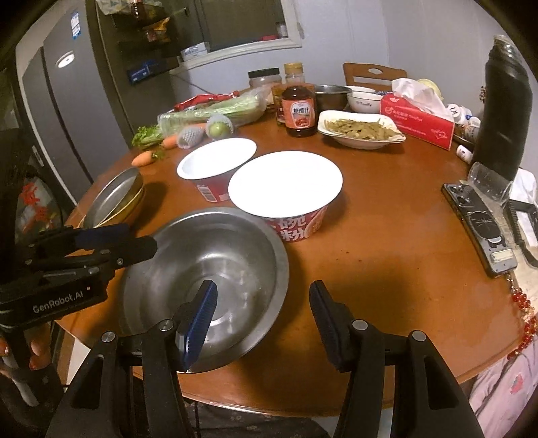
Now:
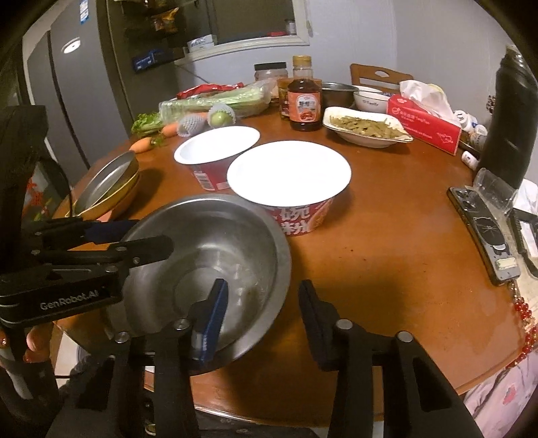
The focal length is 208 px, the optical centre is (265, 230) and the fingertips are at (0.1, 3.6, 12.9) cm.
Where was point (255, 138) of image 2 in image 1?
[252, 150]
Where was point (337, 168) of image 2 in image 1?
[330, 177]
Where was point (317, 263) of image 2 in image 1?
[315, 266]
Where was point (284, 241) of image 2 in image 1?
[282, 248]
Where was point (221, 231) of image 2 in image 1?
[225, 242]
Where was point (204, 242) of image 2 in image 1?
[210, 252]
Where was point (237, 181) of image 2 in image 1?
[236, 195]
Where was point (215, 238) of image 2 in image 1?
[221, 248]
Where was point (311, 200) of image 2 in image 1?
[305, 210]
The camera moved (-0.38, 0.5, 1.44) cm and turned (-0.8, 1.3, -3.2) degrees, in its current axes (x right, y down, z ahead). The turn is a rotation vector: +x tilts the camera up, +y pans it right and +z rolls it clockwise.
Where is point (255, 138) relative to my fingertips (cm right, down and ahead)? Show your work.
In image 1: (252, 150)
Lens distortion: small
Corrected for the turn = (252, 150) rotated by (0.8, -1.3, 3.2) degrees = (252, 146)
Shift in y = 146 - 138 = 8 px, too small to triangulate
Depth ≈ 23.1 cm
Right of the camera ≈ -1.2 cm
Down from the camera ≈ -10.9 cm
Offset = (right, down, depth) - fingertips = (-1.2, -10.9, 23.1) - (0.1, 3.6, 12.9) = (-1.3, -14.5, 10.2) cm
Between the fingers? no
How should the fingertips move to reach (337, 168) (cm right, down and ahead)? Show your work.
In image 1: (330, 177)
Lens distortion: small
Corrected for the turn = (330, 177) rotated by (0.8, -1.3, 3.2) degrees = (328, 178)
Shift in y = 178 - 168 = 10 px
Pixels from centre = 178 - 230 = -52 px
Depth = (focal length × move down - pixels from centre × move ahead) / shift = (208 × 0.5 - (-52) × 1.44) / 10 = (104 - (-74.88)) / 10 = 178.88 / 10 = 17.9 cm
Right of the camera ≈ 6.7 cm
Down from the camera ≈ -5.7 cm
Offset = (right, down, depth) - fingertips = (6.7, -5.7, 17.9) - (0.1, 3.6, 12.9) = (6.6, -9.3, 5.0) cm
Between the fingers? no
